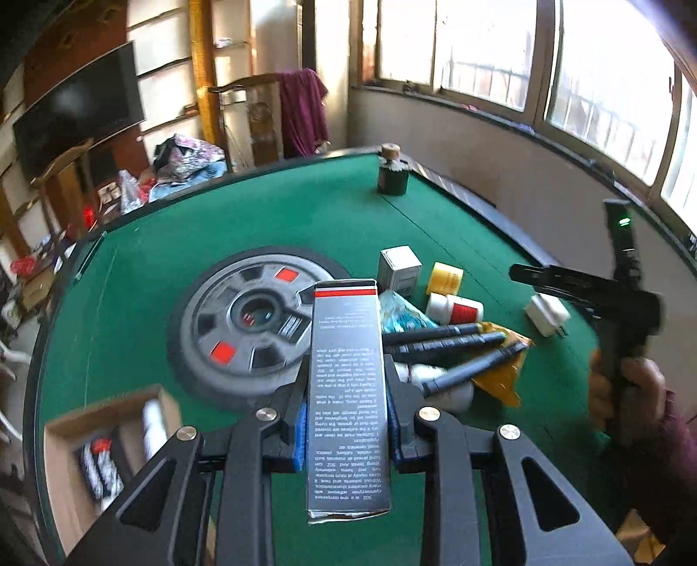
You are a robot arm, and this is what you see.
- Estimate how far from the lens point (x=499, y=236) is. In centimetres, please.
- That's 40.6 cm.
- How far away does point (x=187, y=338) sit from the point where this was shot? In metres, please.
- Close to 0.263 m.
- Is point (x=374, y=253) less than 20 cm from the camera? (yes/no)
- no
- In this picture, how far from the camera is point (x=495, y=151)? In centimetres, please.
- 94.5 cm, roughly.
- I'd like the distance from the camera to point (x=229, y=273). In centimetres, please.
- Roughly 33.6 cm.
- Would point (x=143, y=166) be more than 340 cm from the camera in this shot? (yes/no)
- no
